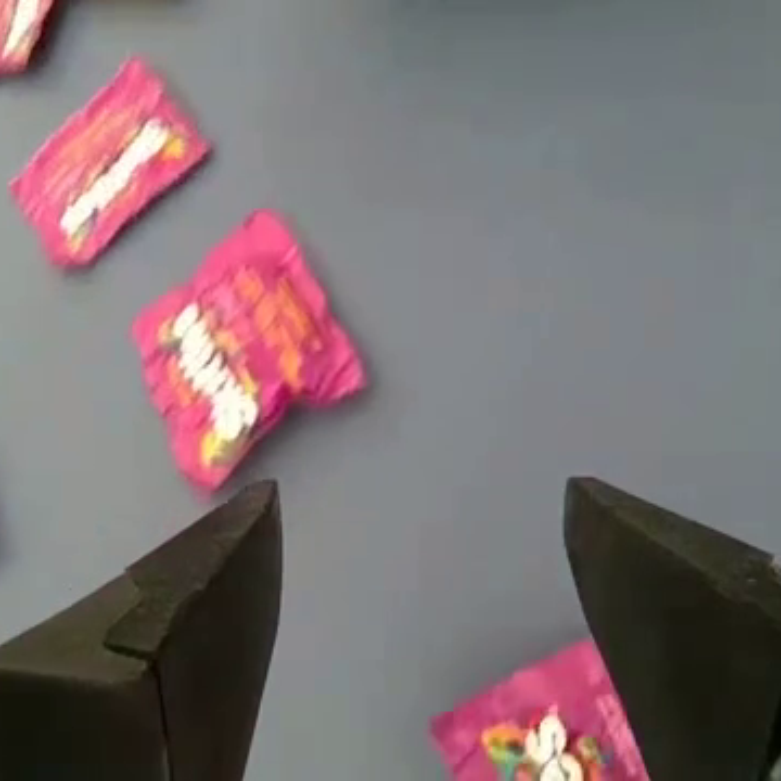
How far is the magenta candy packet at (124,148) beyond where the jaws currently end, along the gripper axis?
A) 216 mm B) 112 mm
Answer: A) 216 mm
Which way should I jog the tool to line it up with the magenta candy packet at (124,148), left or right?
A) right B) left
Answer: B) left
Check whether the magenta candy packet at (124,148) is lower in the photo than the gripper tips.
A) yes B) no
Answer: B) no
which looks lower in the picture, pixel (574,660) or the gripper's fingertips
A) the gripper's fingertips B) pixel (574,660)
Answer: B) pixel (574,660)
